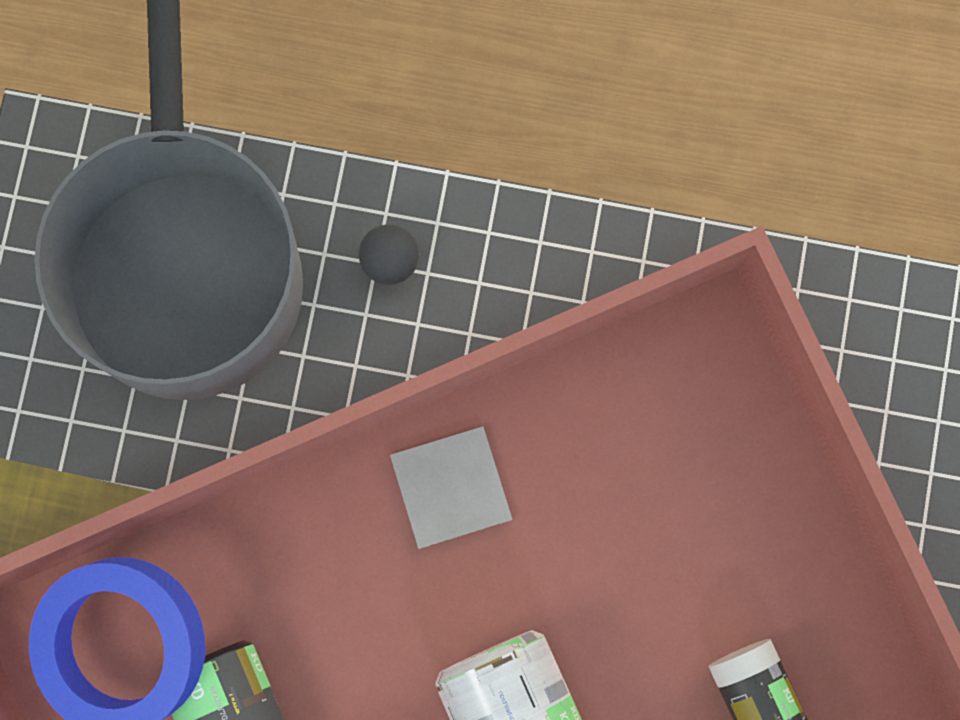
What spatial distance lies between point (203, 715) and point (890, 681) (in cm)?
46.8

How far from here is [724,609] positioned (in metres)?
1.143

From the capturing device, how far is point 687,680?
113.5 cm

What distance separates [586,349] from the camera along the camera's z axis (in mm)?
1170

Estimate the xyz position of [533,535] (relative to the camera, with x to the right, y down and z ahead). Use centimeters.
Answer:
(3.7, 12.2, 114.8)

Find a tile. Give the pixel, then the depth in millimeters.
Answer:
[451, 487], 1146 millimeters

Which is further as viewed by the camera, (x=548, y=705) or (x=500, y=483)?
(x=500, y=483)

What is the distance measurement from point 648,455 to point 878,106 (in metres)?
0.981

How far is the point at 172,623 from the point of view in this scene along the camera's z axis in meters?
1.038

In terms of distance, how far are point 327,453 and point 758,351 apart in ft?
1.029

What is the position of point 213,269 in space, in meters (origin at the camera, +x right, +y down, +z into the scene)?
(-0.189, -0.064, 1.172)

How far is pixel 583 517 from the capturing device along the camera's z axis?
115.1cm

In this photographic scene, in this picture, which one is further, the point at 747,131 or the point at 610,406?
the point at 747,131

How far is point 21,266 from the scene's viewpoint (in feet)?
3.850

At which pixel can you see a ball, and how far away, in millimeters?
[388,254], 1138 millimeters

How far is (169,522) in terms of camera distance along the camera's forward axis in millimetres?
1144

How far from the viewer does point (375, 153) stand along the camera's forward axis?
196.7 centimetres

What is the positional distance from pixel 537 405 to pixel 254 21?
0.987 metres
